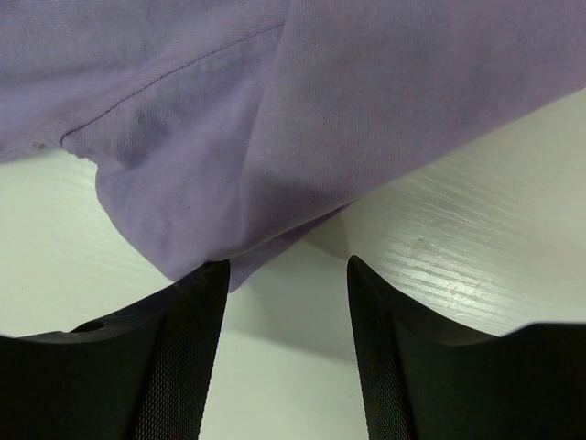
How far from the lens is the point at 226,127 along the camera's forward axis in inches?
5.08

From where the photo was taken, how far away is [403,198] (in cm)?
13.9

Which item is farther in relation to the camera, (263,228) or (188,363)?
(263,228)

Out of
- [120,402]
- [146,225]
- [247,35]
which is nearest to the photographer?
[120,402]

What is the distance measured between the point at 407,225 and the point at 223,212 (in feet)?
0.238

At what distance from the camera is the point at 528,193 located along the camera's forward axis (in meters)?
0.137

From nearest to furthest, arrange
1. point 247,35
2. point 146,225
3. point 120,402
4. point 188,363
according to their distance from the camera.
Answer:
point 120,402, point 188,363, point 247,35, point 146,225

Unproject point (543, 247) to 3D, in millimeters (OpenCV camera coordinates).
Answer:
(100, 13, 147)

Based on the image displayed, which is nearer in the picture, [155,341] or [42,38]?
[155,341]

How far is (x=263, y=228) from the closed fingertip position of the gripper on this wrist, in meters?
0.022

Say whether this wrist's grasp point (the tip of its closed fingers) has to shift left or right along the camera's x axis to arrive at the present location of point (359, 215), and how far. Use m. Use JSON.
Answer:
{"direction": "right", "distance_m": 0.029}

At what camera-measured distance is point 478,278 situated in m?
0.154

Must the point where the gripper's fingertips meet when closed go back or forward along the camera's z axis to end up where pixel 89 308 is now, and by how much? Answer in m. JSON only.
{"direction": "forward", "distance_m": 0.023}

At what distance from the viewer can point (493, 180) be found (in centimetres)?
13.5

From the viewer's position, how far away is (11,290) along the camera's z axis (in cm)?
17.0

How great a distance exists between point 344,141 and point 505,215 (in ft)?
0.239

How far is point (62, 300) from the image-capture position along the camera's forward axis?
0.560ft

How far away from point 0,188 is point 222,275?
0.334 feet

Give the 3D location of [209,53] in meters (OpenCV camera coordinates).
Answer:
(-0.031, -0.055, 0.120)

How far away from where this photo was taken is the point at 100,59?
123 mm

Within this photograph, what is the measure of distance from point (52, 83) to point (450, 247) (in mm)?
164

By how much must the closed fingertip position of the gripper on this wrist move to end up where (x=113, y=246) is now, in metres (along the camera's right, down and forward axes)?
(-0.077, -0.006, 0.008)

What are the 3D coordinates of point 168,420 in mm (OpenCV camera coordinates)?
(-31, 48, 84)

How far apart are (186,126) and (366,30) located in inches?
2.77

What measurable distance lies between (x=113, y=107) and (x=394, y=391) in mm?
126

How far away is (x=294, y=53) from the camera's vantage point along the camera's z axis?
11.5cm

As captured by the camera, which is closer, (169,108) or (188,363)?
(188,363)
